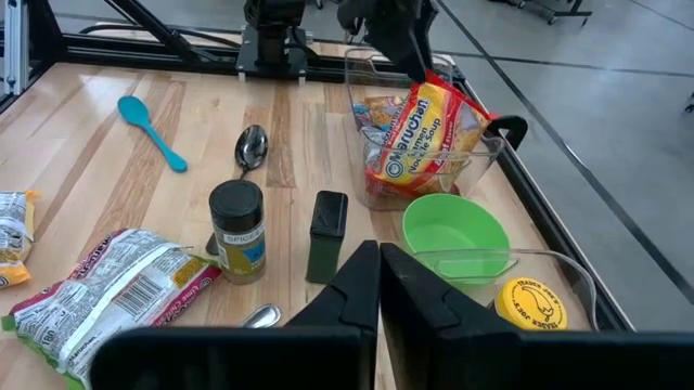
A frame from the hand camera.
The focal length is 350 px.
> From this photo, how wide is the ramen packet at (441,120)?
9.7 centimeters
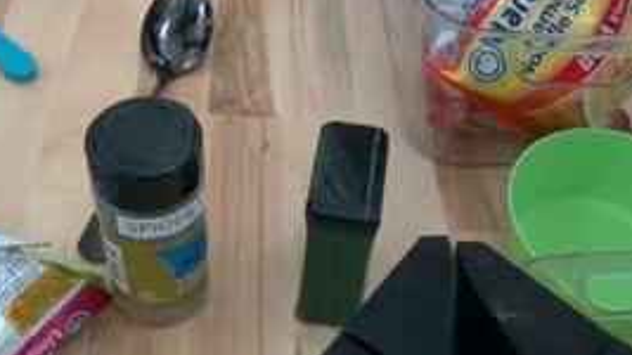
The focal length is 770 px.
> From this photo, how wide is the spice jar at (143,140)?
4.1 centimeters
